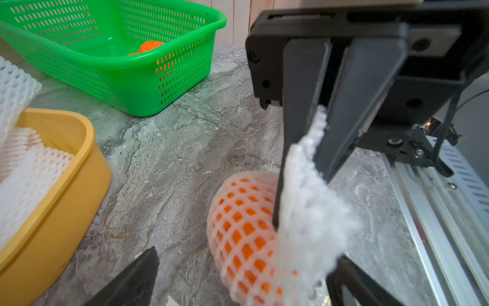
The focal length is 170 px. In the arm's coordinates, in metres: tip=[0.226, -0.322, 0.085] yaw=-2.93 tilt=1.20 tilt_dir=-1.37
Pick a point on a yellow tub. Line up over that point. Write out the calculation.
Yellow tub: at (38, 265)
Spot straight below the gripper: (238, 277)
Error right in the image ≈ -0.135 m
Error up in the image ≈ -0.001 m
Image right, in the arm's axes = (cos(yaw), sin(yaw)) = (cos(-2.93), sin(-2.93)) = (-0.978, -0.210)
Image up, in the arm's axes = (-sin(yaw), cos(yaw)) = (0.210, -0.978)
Move = error right × image right + error up × image up = -0.135 × (-0.978, -0.210) + (-0.001) × (0.210, -0.978) = (0.132, 0.029) m
Target = tip + move = (0.226, -0.322) + (0.132, 0.029) = (0.358, -0.293) m
Distance to move = √(0.132² + 0.029²) = 0.135 m
Lined up before the move (within 0.02 m)? 0.135 ≥ 0.02, so no
